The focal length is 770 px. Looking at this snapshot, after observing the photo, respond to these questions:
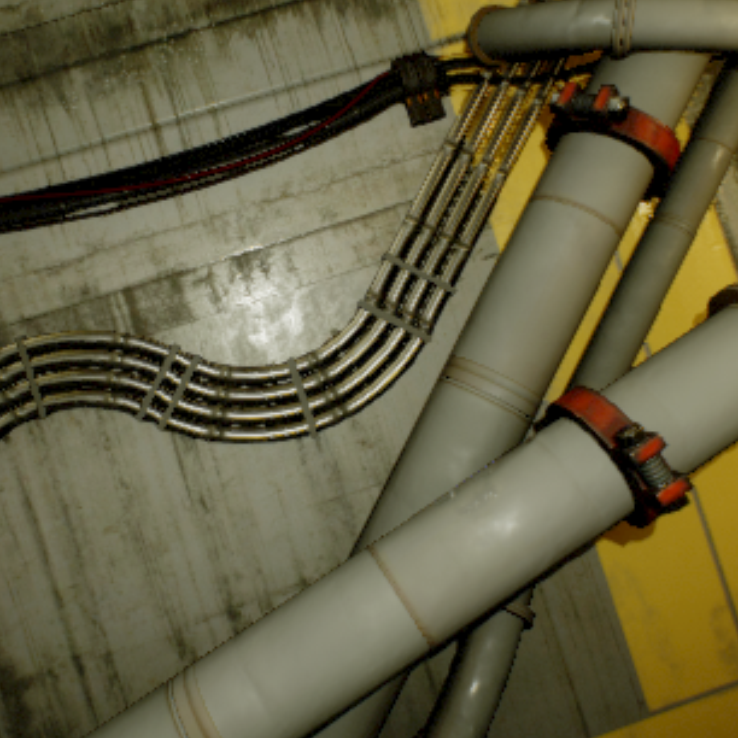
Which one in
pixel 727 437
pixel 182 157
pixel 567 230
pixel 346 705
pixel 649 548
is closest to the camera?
pixel 346 705

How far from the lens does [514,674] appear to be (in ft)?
15.0

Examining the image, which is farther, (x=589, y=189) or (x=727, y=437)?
(x=589, y=189)

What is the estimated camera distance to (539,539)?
3307mm

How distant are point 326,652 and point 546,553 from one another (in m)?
0.99

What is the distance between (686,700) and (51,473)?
3826mm

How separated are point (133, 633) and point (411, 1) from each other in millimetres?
3914

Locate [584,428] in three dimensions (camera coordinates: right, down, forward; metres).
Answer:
(0.90, 0.24, 3.41)

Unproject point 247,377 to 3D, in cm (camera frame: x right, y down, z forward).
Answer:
(-69, 4, 422)

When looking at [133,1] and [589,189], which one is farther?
[133,1]

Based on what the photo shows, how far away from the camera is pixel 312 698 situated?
3168 millimetres

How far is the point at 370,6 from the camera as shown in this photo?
14.4 ft

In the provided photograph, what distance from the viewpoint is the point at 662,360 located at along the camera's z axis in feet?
11.7

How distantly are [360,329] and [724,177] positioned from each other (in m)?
2.36

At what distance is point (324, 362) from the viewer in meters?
4.31

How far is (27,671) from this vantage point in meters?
4.13

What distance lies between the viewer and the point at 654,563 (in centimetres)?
470

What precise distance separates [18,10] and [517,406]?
3.44 m

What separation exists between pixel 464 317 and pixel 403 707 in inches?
87.5

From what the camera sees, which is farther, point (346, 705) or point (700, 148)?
point (700, 148)

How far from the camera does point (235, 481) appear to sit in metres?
4.30

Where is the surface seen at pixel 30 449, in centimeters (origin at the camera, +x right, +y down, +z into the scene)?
(-188, 44, 411)

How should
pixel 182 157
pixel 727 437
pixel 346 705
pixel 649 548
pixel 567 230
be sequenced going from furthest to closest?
pixel 649 548, pixel 182 157, pixel 567 230, pixel 727 437, pixel 346 705
